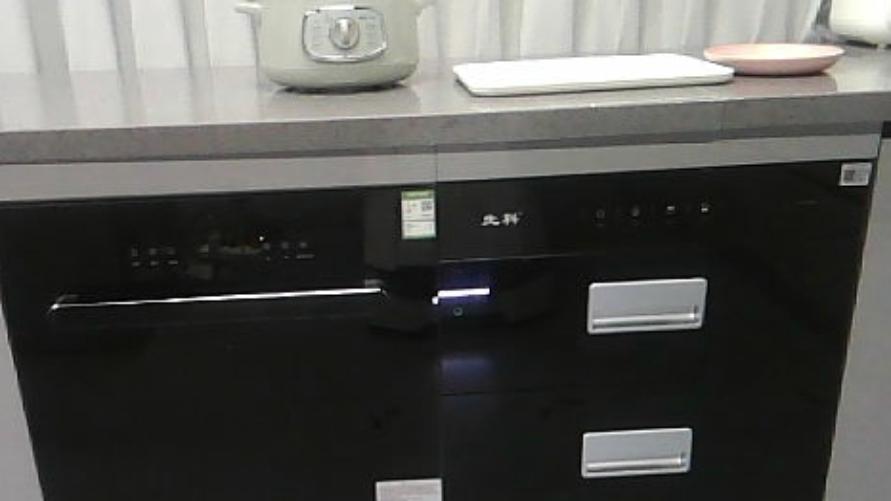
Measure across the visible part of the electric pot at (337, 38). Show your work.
Actual size: about 22.9 cm
Opposite edges: (259, 38), (415, 38)
Size in the image = 415 - 259 = 156 px
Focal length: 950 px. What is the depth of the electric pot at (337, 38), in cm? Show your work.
Distance from the camera = focal length * actual size / size in the image = 950 * 22.9 / 156 = 139.5 cm
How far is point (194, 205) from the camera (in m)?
1.228
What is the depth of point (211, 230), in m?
1.244
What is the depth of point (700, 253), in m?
1.296
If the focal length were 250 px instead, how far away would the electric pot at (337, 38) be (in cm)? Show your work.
Distance from the camera = focal length * actual size / size in the image = 250 * 22.9 / 156 = 36.7 cm
